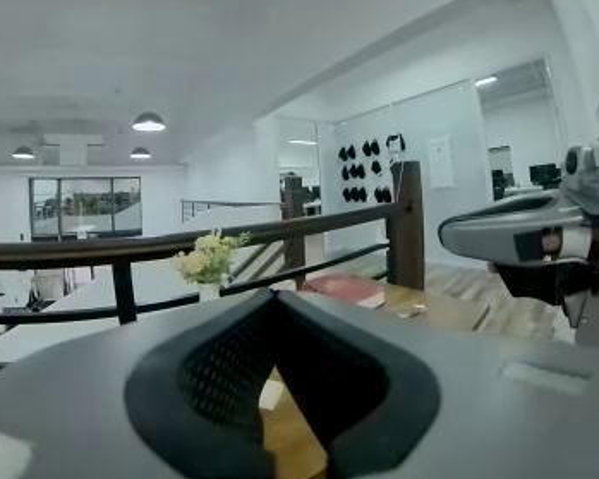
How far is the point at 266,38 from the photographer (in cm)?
232.7

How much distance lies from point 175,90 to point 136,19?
186.0cm

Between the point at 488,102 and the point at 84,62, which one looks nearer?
the point at 84,62

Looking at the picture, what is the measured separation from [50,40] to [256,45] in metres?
2.91

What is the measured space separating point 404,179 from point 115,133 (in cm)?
561.8

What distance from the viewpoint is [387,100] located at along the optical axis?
3539 millimetres

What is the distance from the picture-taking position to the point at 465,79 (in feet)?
8.64

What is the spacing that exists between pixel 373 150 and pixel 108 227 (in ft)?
17.98

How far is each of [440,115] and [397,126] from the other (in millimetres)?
679

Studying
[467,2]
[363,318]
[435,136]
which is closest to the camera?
[363,318]

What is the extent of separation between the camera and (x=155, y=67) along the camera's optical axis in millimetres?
3127

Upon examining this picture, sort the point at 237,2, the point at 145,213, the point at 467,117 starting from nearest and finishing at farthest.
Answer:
the point at 237,2 < the point at 467,117 < the point at 145,213

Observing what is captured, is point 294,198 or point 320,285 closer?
point 320,285

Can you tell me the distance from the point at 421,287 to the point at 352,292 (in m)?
1.14

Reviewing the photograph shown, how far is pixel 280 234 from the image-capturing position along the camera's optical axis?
1052 mm

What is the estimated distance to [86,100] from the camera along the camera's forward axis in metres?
3.35

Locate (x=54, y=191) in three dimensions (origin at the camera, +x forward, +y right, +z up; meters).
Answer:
(4.036, -5.127, 0.699)

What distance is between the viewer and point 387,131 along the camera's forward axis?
3.73 meters

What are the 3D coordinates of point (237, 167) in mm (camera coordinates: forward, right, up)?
(3991, -999, 1148)

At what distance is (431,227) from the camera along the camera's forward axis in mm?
3546

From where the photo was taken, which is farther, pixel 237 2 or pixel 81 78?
pixel 81 78

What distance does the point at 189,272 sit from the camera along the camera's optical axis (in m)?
0.58

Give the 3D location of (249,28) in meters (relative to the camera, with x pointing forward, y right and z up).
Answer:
(2.522, -0.592, 2.644)
